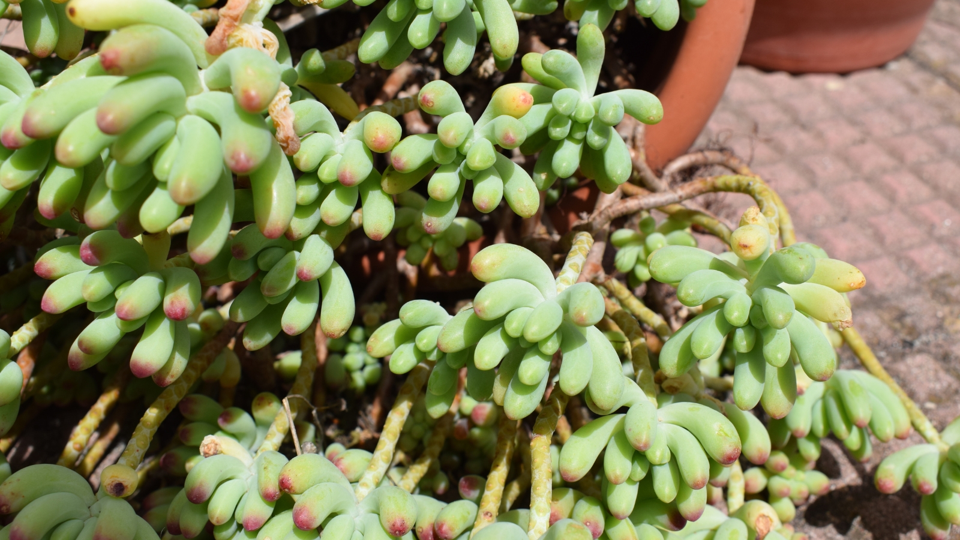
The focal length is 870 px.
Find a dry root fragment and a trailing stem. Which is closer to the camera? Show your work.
Dry root fragment: at (284, 120), depth ≈ 23.8 cm
Trailing stem: at (158, 413), depth ≈ 27.5 cm
Compare the depths: 23.8 < 27.5
Closer to the camera: dry root fragment
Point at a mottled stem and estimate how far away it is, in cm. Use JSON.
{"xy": [690, 192], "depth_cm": 32.2}
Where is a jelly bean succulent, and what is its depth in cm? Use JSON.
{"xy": [756, 311], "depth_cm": 25.0}
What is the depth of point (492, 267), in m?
0.244
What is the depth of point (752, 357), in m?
0.257
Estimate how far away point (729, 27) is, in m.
0.370
